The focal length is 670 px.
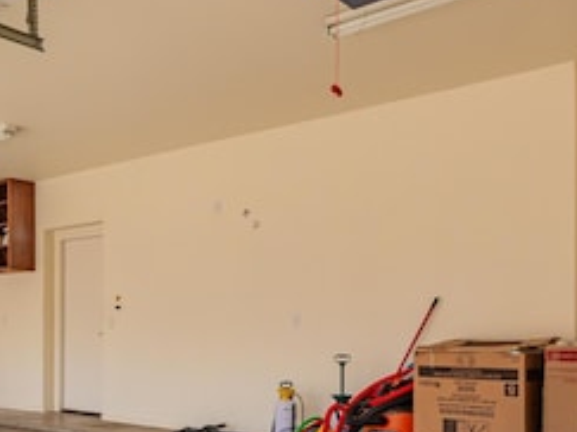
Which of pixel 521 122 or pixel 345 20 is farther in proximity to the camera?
pixel 521 122

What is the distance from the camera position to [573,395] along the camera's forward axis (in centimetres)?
453

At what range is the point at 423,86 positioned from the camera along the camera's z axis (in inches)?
230

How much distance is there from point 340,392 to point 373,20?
3041 mm

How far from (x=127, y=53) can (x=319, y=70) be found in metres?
1.43

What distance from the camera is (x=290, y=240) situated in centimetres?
642

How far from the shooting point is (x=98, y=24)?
161 inches

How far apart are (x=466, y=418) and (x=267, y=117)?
3.05m

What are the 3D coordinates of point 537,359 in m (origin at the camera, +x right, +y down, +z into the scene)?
(1.54, 0.97, 4.83)

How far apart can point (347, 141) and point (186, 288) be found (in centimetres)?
211

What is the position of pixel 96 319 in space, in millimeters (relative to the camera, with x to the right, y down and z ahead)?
(-2305, 1224, 7796)

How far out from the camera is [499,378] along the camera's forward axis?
466 centimetres

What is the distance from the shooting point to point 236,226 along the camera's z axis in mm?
6735

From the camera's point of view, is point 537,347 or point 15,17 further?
point 537,347

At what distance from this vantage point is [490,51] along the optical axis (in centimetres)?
522

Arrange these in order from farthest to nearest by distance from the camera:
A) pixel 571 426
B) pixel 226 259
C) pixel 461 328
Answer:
1. pixel 226 259
2. pixel 461 328
3. pixel 571 426

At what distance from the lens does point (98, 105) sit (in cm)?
561

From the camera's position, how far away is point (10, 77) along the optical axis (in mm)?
4807

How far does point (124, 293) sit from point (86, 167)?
1.57 metres

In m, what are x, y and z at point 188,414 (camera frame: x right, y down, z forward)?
(-1.01, 2.03, 6.69)

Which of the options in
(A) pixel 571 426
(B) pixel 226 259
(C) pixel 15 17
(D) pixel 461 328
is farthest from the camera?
(B) pixel 226 259

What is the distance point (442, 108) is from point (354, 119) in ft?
2.34

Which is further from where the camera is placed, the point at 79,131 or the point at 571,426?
the point at 79,131
